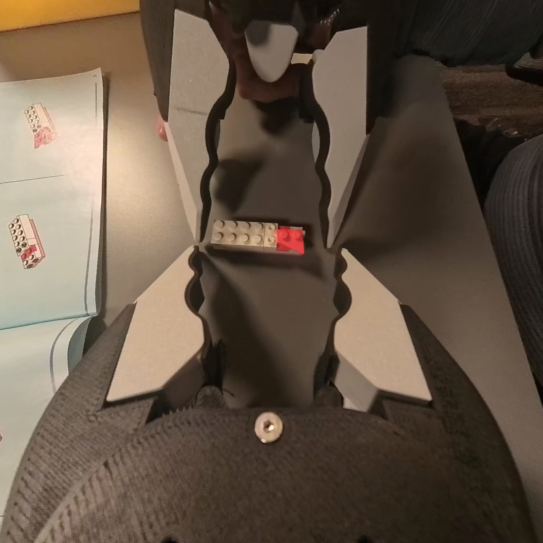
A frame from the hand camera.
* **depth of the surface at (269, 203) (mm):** 161
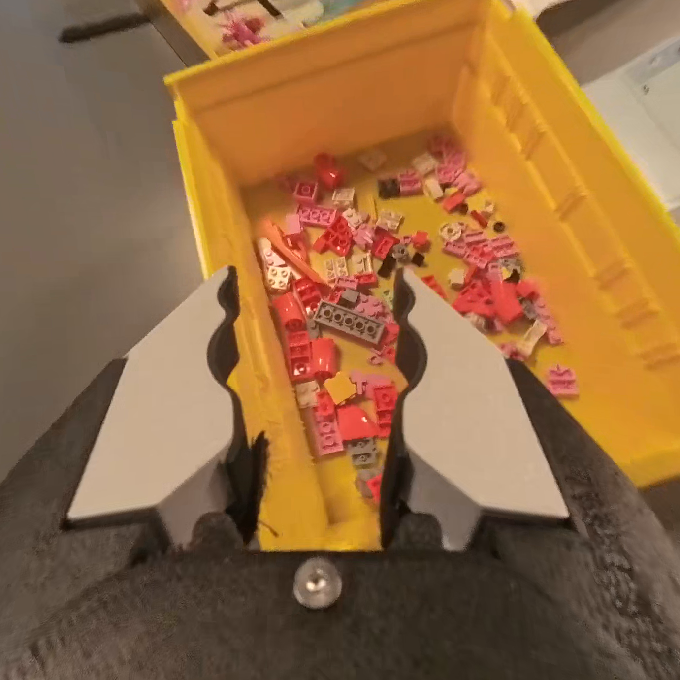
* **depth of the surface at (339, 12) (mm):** 275
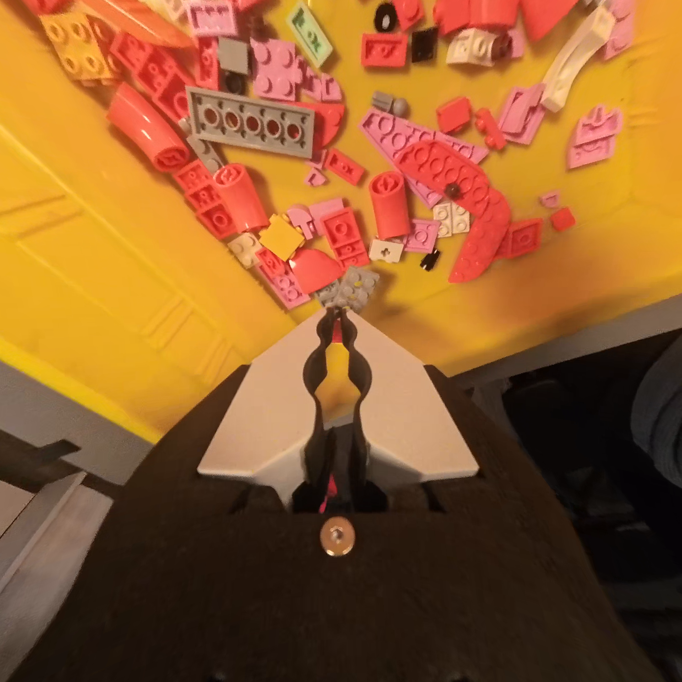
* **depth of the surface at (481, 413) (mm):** 79
